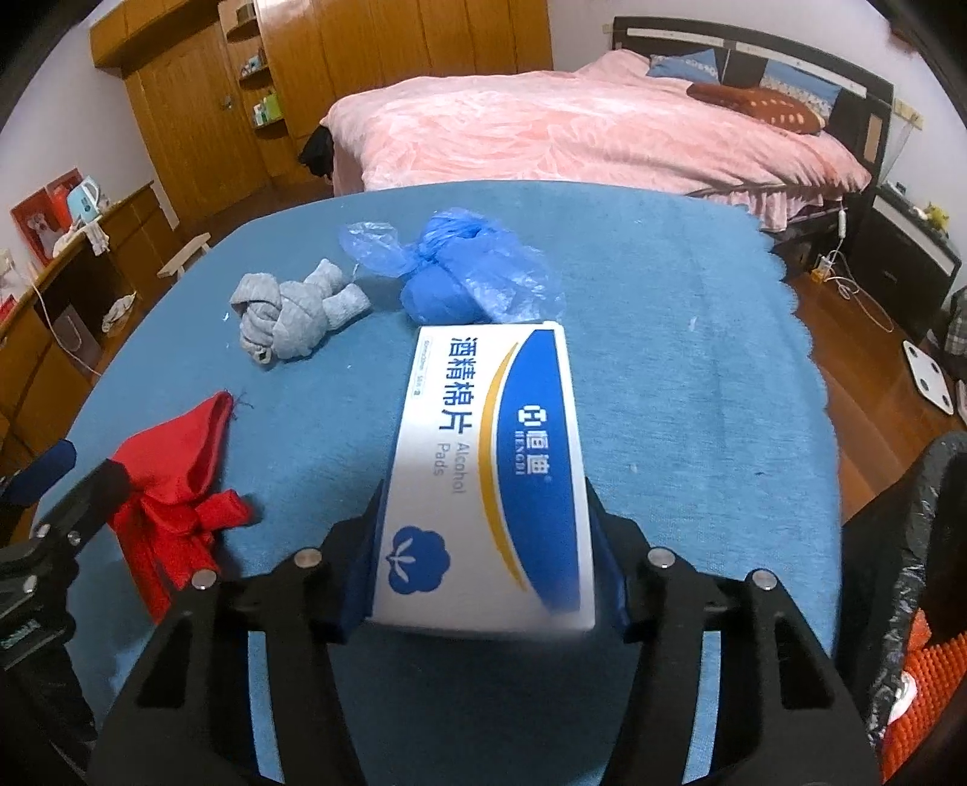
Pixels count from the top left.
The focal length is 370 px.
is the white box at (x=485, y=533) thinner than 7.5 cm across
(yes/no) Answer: yes
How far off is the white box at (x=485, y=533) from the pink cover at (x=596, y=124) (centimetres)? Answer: 61.4
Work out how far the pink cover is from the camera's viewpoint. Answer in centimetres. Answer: 45.0
